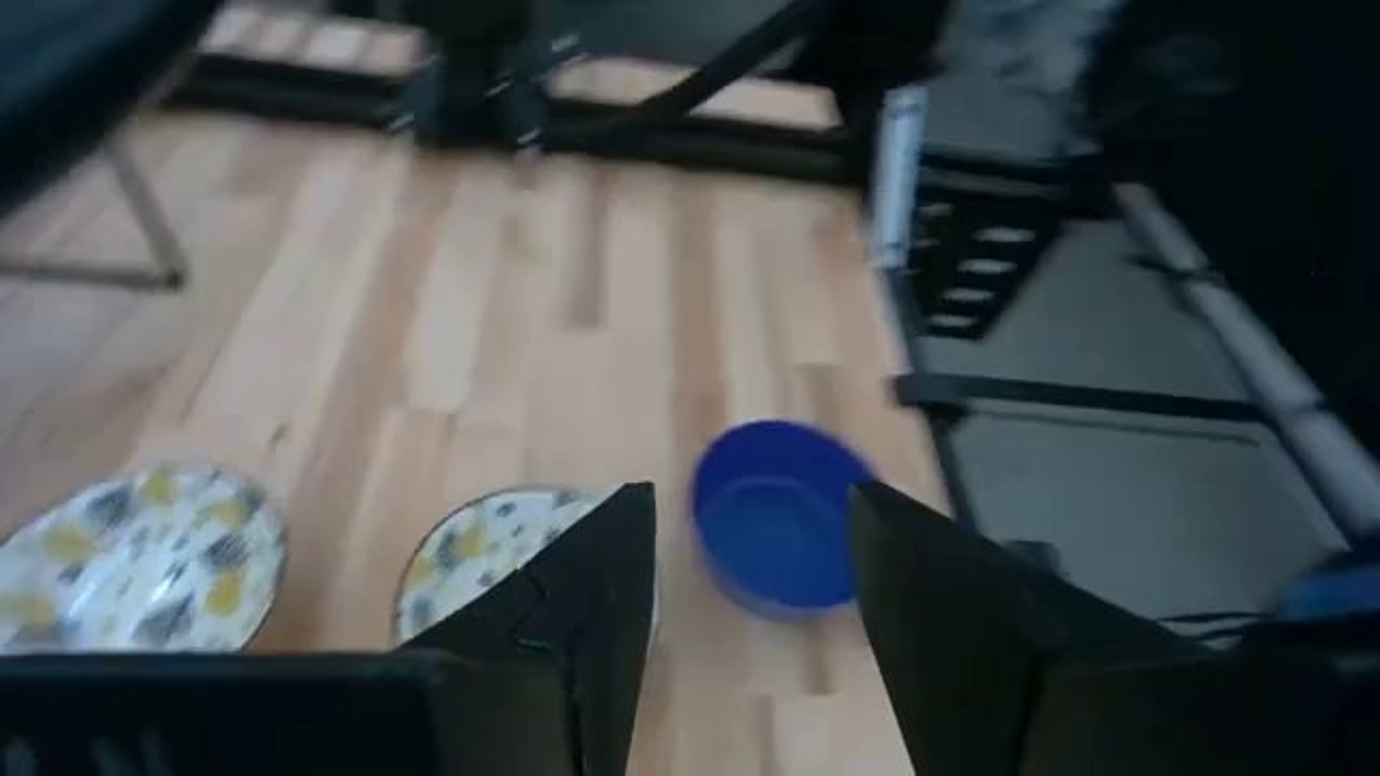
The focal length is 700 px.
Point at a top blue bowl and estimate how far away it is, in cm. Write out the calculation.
Pixel: (779, 473)
Edges: (761, 612), (791, 423)
Apparent span = √((791 − 761)² + (612 − 423)²) = 191 px
Actual span ≈ 11.4 cm
Distance = focal length × actual span / apparent span = 700 × 11.4 / 191 = 41.8 cm
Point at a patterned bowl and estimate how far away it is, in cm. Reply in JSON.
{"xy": [141, 570], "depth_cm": 34.1}
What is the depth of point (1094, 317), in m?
2.118
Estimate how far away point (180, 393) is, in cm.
42.7
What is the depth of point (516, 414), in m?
0.458
